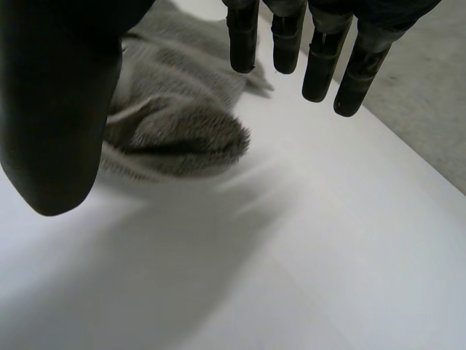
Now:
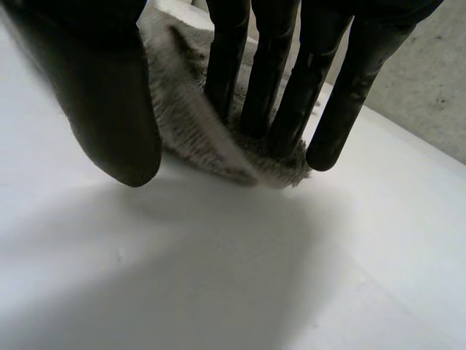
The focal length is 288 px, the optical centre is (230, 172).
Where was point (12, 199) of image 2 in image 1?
[17, 219]
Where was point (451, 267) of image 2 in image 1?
[338, 245]
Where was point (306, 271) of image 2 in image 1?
[227, 258]
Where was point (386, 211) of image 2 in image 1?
[304, 200]
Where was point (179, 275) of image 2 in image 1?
[138, 268]
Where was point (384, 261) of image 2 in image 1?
[287, 245]
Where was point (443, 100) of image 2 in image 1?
[392, 77]
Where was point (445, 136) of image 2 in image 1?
[389, 110]
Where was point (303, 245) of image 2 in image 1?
[229, 238]
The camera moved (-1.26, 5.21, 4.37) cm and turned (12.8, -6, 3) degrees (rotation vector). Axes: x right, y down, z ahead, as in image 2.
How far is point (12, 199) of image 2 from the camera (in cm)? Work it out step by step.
In image 1: (17, 219)
Lens distortion: small
With the camera's turn undone = (17, 219) rotated by (-12.8, 6, -3) degrees = (53, 293)
Shift in y = 293 - 199 = 94 px
Pixels from centre = 293 - 172 = 121 px
Depth = (focal length × move down - pixels from centre × move ahead) / shift = (288 × 5.21 - 121 × 4.37) / 94 = (1500.48 - 528.77) / 94 = 971.71 / 94 = 10.3 cm
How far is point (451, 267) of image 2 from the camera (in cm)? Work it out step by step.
In image 1: (338, 245)
Lens distortion: small
With the camera's turn undone = (338, 245) rotated by (-12.8, 6, -3) degrees = (392, 317)
Shift in x = 392 - 451 = -59 px
Pixels from centre = 392 - 230 = 162 px
Depth = (focal length × move right - pixels from centre × move ahead) / shift = (288 × (-1.26) - 162 × 4.37) / (-59) = (-362.88 - 707.94) / (-59) = -1070.82 / (-59) = 18.1 cm
